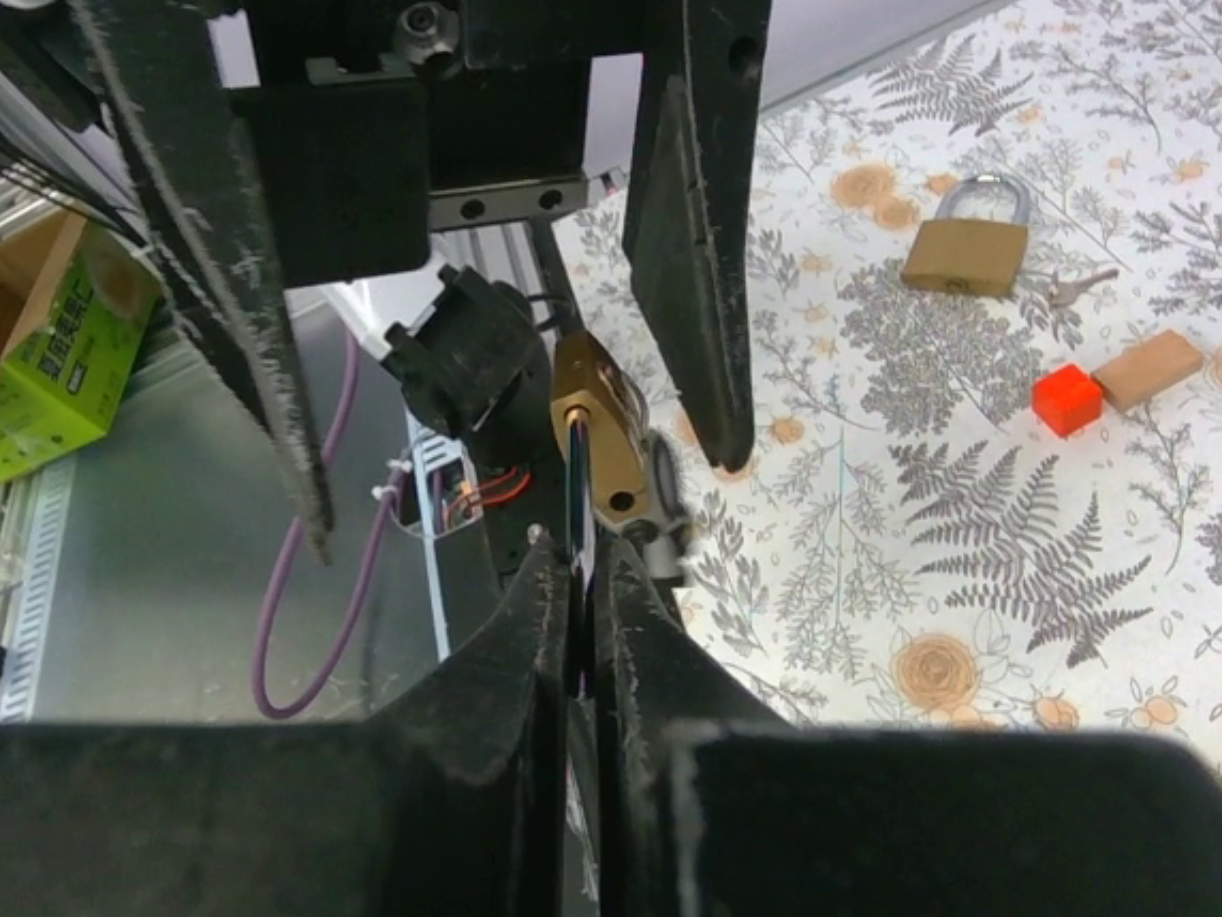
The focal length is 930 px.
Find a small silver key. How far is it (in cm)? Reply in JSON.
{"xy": [1062, 296], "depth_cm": 55.5}
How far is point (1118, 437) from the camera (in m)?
0.494
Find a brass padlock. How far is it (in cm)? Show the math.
Location: (968, 253)
Endpoints: (921, 226), (1026, 240)
Apparent span = sqrt((1026 - 921)^2 + (240 - 226)^2) = 106 px
True span ≈ 6.5 cm
Depth = focal length * true span / apparent span = 930 * 6.5 / 106 = 57.0 cm
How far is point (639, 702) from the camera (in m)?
0.080
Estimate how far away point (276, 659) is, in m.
0.622
